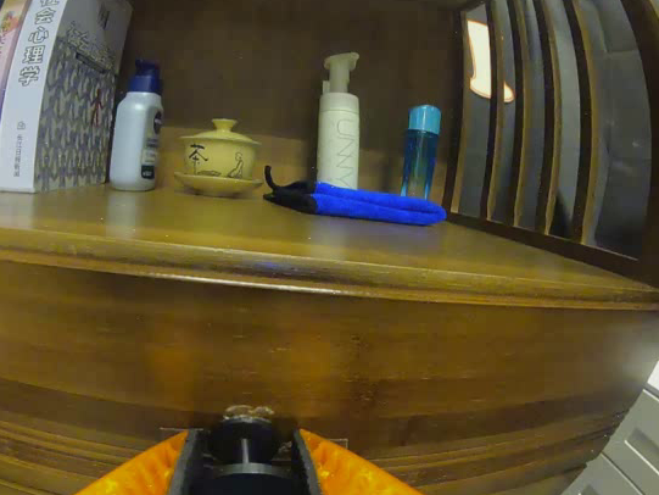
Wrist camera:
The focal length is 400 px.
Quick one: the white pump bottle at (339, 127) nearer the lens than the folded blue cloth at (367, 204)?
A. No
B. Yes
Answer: A
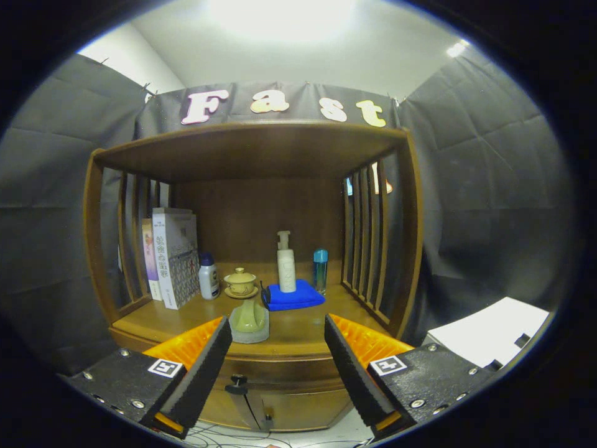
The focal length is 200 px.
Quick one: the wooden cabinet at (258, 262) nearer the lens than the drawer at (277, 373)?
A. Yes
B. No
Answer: B
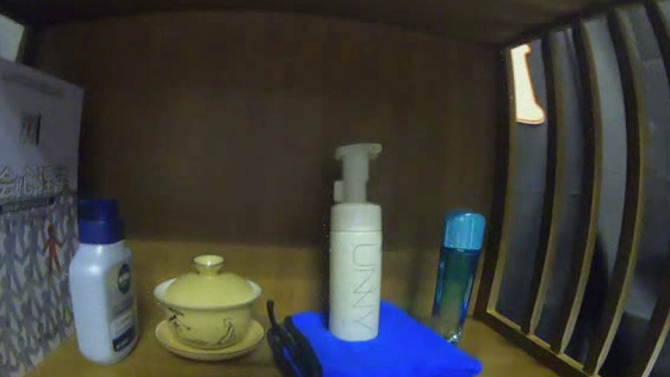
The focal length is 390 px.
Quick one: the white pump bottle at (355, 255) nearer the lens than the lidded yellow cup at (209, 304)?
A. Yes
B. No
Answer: B
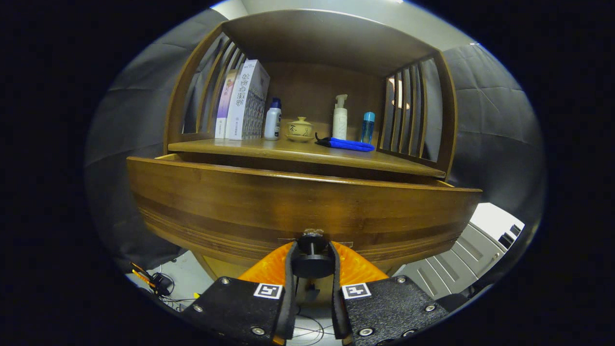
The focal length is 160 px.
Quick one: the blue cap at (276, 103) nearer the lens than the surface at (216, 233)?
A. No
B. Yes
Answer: A
